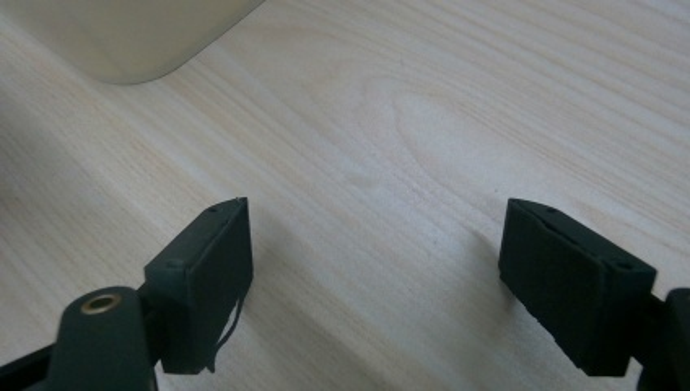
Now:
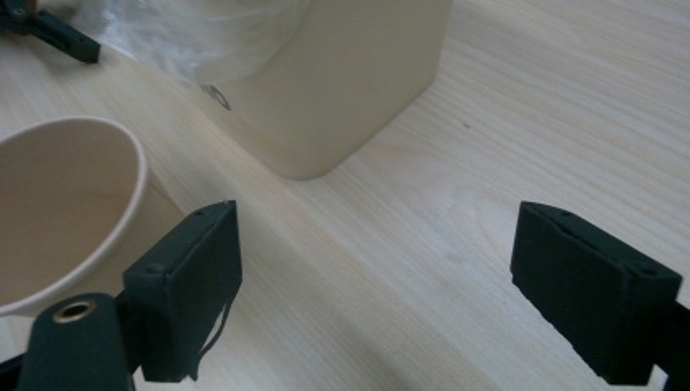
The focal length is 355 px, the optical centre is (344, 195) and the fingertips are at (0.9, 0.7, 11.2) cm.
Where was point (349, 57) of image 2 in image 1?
out of view
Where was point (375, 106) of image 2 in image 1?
out of view
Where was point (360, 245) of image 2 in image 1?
[217, 173]
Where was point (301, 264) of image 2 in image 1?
[121, 210]
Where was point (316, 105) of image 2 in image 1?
out of view
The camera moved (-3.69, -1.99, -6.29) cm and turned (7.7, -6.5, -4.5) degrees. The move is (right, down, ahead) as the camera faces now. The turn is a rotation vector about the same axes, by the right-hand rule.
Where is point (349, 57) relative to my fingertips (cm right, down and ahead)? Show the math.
Match in image 1: out of view, so can't triangulate
Depth ≈ 15.8 cm
Right of the camera = (x - centre x) * depth / focal length = (349 - 344) * 15.8 / 355 = 0.2 cm
Down from the camera = (y - centre y) * depth / focal length = (57 - 195) * 15.8 / 355 = -6.1 cm
From the fingertips = (right, down, depth) - fingertips = (0.2, -6.1, 15.8) - (0.9, 0.7, 11.2) = (-0.7, -6.8, 4.6) cm
Between the fingers? no
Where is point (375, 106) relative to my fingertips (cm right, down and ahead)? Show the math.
Match in image 1: out of view, so can't triangulate
Depth ≈ 20.0 cm
Right of the camera = (x - centre x) * depth / focal length = (375 - 344) * 20.0 / 355 = 1.7 cm
Down from the camera = (y - centre y) * depth / focal length = (106 - 195) * 20.0 / 355 = -5.0 cm
From the fingertips = (right, down, depth) - fingertips = (1.7, -5.0, 20.0) - (0.9, 0.7, 11.2) = (0.8, -5.7, 8.8) cm
Between the fingers? no
